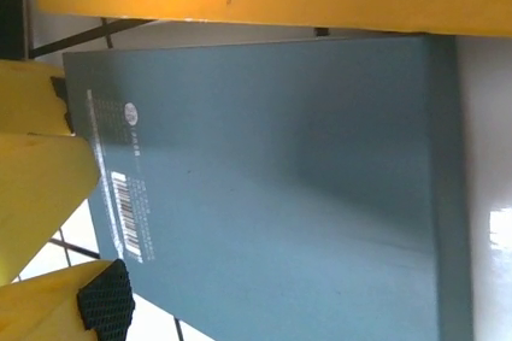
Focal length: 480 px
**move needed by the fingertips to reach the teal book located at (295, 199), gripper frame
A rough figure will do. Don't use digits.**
left: one centimetre, up: zero centimetres, forward: two centimetres

